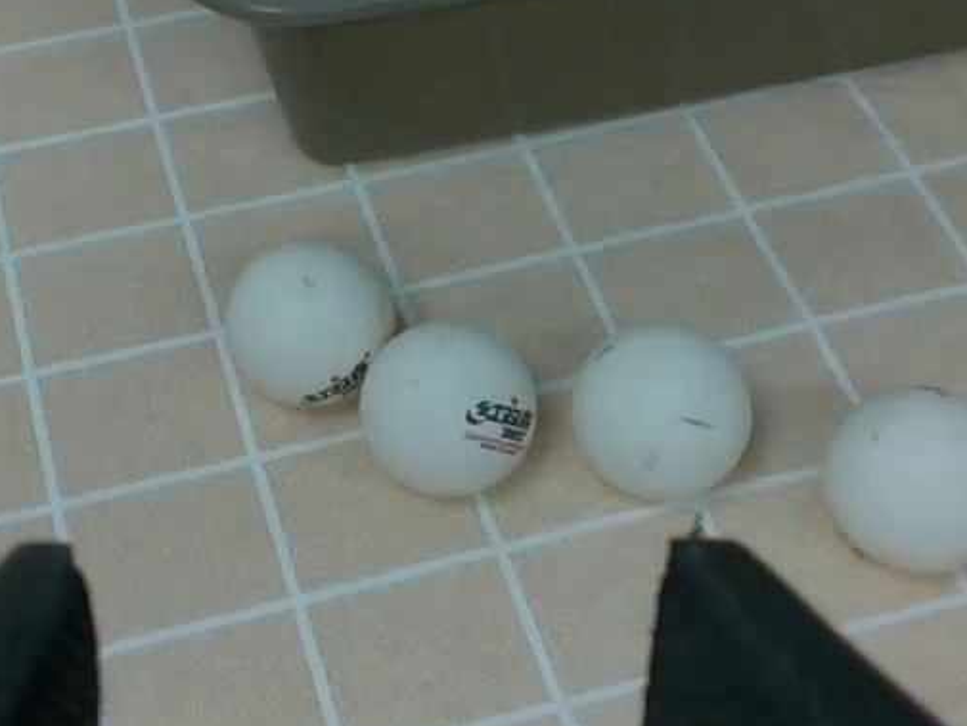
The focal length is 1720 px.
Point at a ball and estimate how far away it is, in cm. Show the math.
Pixel: (663, 399)
Endpoints: (571, 414), (751, 414)
Apparent size = 751 - 571 = 180 px
Actual size ≈ 3.9 cm
Distance from the camera = focal length × actual size / apparent size = 1720 × 3.9 / 180 = 37.3 cm
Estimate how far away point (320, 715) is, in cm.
36.8
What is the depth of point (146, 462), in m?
0.410
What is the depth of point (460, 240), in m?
0.453
